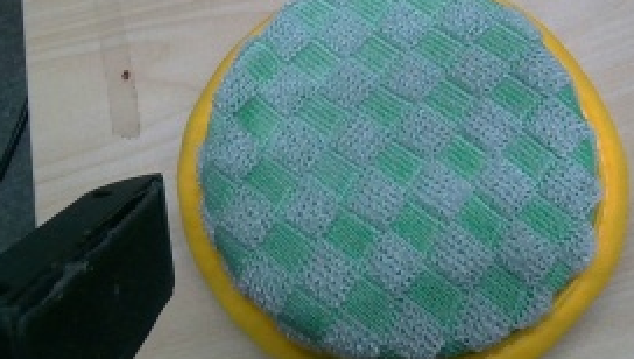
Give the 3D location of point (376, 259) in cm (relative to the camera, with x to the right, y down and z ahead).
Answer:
(1.4, 1.9, 11.9)

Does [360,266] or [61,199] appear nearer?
[360,266]

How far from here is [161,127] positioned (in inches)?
6.76

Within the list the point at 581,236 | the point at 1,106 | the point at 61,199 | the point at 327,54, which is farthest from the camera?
the point at 1,106

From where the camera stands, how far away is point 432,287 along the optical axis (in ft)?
0.38

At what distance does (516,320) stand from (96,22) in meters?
0.17

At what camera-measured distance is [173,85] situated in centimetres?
17.5

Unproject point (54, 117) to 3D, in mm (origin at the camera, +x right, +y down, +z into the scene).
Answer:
(-88, -21, 179)

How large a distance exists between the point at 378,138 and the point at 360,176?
0.01 m

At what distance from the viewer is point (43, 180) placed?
173 mm

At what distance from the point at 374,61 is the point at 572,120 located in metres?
0.05

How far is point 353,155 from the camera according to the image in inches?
4.96

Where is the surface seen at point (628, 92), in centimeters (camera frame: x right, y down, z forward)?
(9.9, -2.8, 15.0)

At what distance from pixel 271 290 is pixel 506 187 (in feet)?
0.20

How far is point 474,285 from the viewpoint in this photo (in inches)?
4.52

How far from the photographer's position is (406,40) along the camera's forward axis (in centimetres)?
13.2

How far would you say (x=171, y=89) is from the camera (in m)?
0.17

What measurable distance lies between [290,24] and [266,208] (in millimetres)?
51

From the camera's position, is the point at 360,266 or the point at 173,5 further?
the point at 173,5

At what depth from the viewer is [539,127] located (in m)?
0.12

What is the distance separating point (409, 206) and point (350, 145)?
2.1 centimetres

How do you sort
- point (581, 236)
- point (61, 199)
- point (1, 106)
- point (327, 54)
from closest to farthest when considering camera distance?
point (581, 236)
point (327, 54)
point (61, 199)
point (1, 106)
